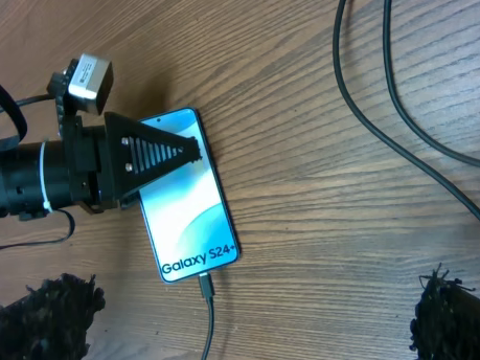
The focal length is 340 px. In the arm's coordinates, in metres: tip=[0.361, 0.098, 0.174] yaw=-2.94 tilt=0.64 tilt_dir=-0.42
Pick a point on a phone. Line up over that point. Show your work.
Phone: at (183, 206)
Spot straight below the gripper: (386, 202)
Error right in the image ~ -0.180 m
Error up in the image ~ -0.018 m
Image right, in the arm's axes = (cos(yaw), sin(yaw)) = (cos(-2.94), sin(-2.94)) = (-0.980, -0.200)
Image up, in the arm's axes = (-sin(yaw), cos(yaw)) = (0.200, -0.980)
Move = error right * image right + error up * image up = -0.180 * (-0.980, -0.200) + (-0.018) * (0.200, -0.980) = (0.173, 0.054) m
New position = tip + move = (0.361, 0.098) + (0.173, 0.054) = (0.534, 0.152) m
Length of the move = sqrt(0.173**2 + 0.054**2) = 0.181 m
Lined up to begin with (within 0.02 m)? 0.181 >= 0.02, so no
